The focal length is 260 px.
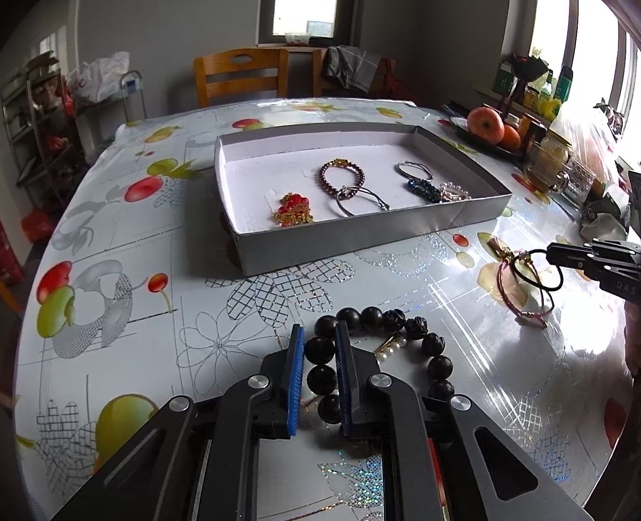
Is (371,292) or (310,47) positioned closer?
(371,292)

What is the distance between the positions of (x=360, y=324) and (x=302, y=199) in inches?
4.85

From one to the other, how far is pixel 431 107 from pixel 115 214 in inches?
58.46

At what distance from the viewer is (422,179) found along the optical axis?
0.923ft

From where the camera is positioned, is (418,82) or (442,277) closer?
(442,277)

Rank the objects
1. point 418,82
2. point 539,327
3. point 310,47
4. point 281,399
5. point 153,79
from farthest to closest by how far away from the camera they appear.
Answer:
point 418,82 > point 310,47 > point 153,79 > point 539,327 > point 281,399

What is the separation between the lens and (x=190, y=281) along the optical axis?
0.165 meters

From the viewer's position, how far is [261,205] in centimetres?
22.8

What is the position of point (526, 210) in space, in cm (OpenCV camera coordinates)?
(30.9, -7.7, 29.4)

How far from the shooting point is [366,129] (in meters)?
0.329

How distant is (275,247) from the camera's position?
16.1 cm

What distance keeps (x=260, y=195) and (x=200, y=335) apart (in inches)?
5.71

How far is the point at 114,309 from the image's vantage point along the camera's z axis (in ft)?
0.462

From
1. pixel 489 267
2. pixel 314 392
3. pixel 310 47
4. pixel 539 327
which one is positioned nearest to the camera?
pixel 314 392

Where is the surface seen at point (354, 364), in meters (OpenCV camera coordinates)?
(0.012, 0.036, 0.085)

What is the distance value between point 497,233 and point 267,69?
1.217 metres

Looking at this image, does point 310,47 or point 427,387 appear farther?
point 310,47

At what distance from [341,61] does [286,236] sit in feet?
3.968

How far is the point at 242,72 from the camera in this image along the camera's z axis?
3.060 ft

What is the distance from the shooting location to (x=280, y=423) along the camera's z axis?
6.1cm

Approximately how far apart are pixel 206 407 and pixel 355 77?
1.342m

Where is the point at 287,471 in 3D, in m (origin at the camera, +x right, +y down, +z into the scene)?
(-0.016, 0.100, 0.093)

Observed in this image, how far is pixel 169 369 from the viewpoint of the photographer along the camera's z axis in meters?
0.121
